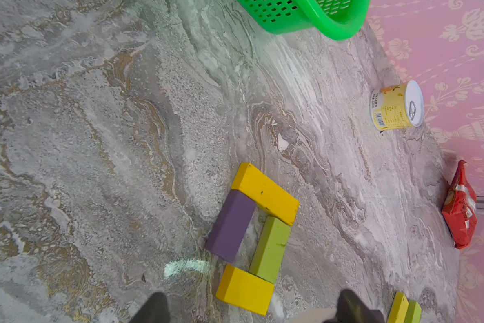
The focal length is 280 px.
Is it the long yellow block @ (265, 193) or the purple block @ (230, 225) that's closer to the gripper fingers?
Answer:
The purple block
I want to know the distance between the gripper fingertips and the lime green block @ (270, 248).
Answer:
Roughly 8.3 inches
How far left or right of the fingertips is the short yellow block @ (244, 288)?
Answer:
Left 0.4 inches
Would moving the gripper 6 inches in its pointing direction leave it still before the short yellow block @ (244, 288)?
Answer:
No
